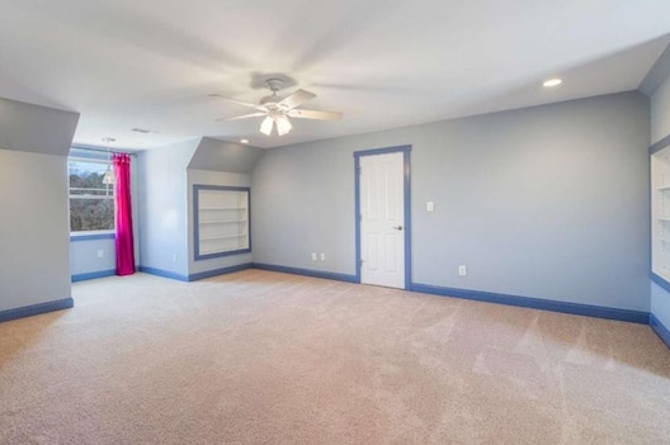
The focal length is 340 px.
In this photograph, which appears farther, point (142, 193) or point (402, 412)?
point (142, 193)

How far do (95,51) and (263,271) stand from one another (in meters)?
4.88

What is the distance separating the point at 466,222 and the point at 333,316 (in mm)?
2240

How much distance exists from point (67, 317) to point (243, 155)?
377 centimetres

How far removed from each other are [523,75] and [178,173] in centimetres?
529

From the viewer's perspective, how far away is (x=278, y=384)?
252cm

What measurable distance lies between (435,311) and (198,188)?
440cm

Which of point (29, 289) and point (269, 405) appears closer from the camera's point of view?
point (269, 405)

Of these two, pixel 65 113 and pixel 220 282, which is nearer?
pixel 65 113

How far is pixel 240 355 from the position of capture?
298 cm

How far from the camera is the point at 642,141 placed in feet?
12.4

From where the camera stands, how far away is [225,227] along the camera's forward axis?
673 cm

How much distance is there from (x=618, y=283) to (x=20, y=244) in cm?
691

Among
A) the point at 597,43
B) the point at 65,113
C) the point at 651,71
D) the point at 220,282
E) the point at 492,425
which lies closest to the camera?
the point at 492,425

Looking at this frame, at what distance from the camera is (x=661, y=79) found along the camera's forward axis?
10.5 feet

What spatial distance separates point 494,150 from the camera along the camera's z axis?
452 centimetres

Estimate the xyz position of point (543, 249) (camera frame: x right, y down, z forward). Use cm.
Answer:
(249, 31, 429)

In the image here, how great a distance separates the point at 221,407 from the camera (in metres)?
2.22

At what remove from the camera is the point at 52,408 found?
217 centimetres

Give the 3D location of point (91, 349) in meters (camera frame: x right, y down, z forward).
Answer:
(-2.29, 1.19, 3.07)

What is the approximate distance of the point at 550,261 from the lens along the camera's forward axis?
426cm

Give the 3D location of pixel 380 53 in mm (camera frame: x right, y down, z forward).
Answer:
(341, -1323, 2632)

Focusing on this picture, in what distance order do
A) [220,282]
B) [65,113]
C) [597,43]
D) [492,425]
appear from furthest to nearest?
[220,282]
[65,113]
[597,43]
[492,425]
